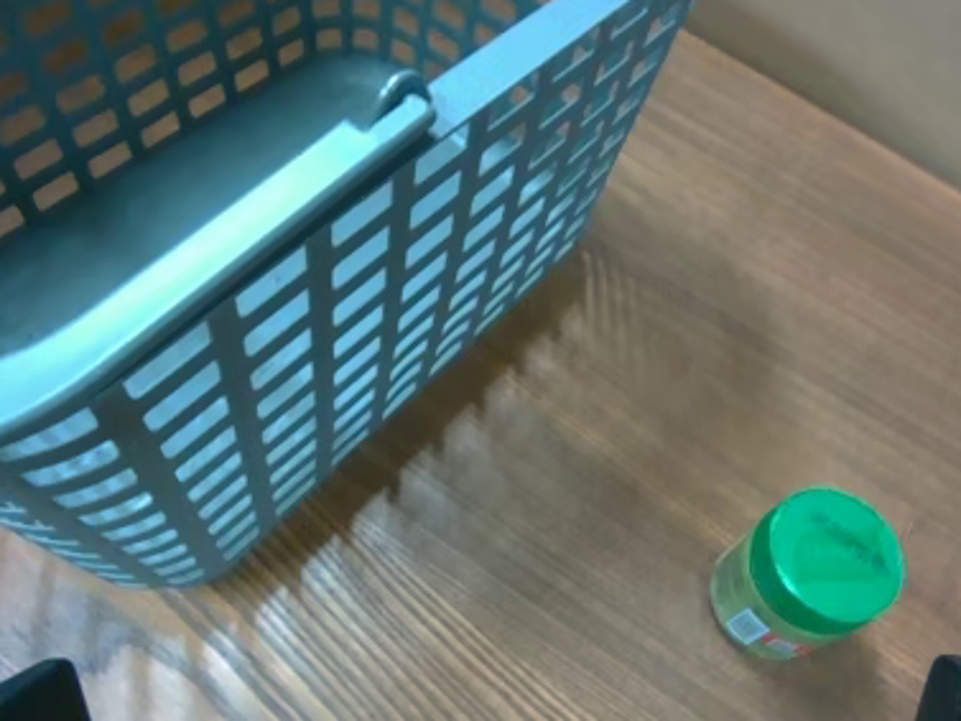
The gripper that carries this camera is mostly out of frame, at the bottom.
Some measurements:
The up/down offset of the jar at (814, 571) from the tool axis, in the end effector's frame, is 15.8 centimeters down.
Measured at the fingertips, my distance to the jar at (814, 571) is 31.6 centimeters.
